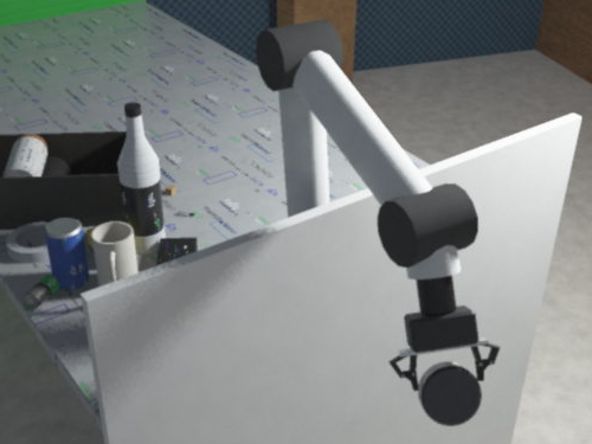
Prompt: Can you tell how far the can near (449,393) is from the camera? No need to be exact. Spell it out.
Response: one hundred fourteen centimetres

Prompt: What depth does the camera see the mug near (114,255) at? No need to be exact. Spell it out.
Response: one hundred forty-six centimetres

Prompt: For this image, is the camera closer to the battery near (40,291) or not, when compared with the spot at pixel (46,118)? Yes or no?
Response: yes

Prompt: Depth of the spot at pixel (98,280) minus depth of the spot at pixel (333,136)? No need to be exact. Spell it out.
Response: thirty-two centimetres

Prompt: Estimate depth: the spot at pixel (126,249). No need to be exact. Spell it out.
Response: one hundred forty-eight centimetres

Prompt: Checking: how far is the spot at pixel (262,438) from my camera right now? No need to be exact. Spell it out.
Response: one hundred forty-three centimetres

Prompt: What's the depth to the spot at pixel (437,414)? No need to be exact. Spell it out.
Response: one hundred fourteen centimetres

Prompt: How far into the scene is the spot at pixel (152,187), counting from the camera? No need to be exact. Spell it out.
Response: one hundred fifty-seven centimetres

